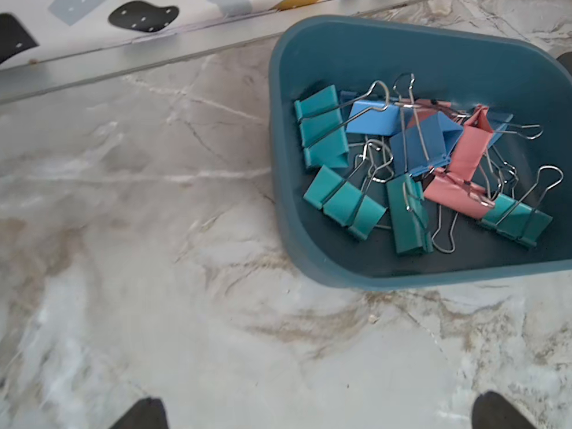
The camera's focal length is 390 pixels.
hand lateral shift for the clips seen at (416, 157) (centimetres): 7 to the right
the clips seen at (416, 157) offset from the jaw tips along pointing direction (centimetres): 20
